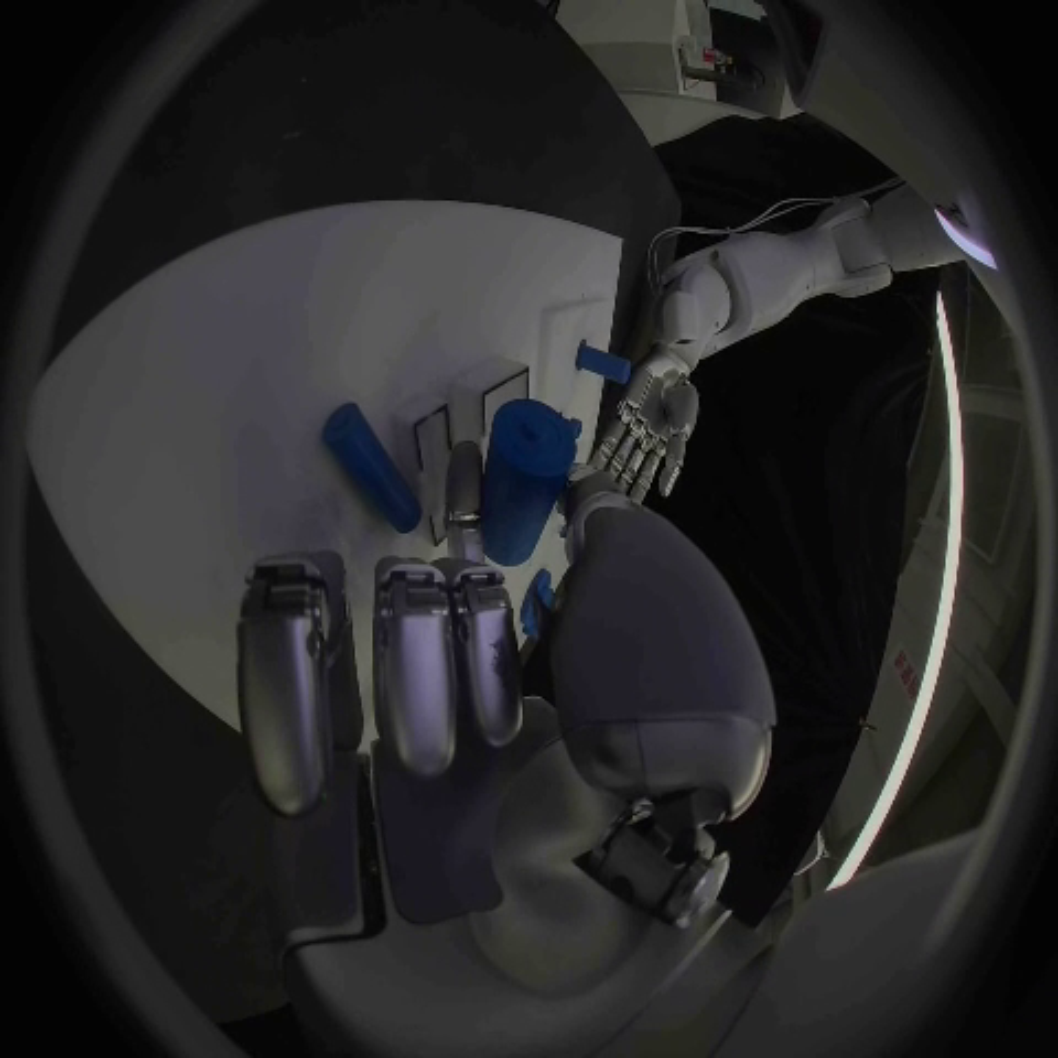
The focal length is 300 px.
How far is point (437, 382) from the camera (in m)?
0.127
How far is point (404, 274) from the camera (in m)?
0.092
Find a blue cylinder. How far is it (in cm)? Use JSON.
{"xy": [347, 430], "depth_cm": 8.3}
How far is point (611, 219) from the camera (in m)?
0.222
